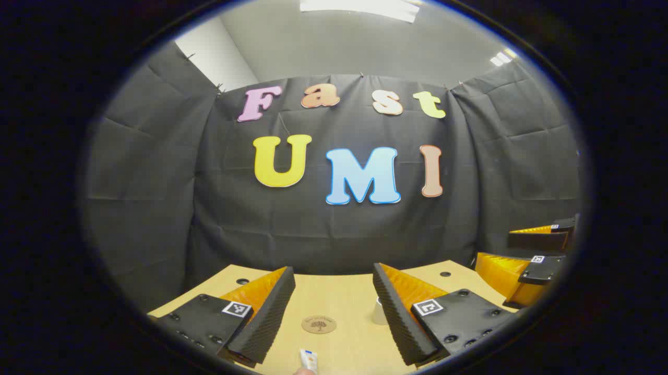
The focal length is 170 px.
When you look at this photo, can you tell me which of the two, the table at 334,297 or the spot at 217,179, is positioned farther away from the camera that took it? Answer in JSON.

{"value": "spot at 217,179"}

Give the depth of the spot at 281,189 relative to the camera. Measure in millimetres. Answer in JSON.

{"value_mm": 929}

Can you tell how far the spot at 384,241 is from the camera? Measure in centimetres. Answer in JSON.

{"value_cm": 92}

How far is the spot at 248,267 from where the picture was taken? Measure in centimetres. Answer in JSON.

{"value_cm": 90}

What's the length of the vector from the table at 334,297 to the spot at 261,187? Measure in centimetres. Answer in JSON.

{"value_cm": 77}

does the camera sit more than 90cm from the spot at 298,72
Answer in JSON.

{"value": true}

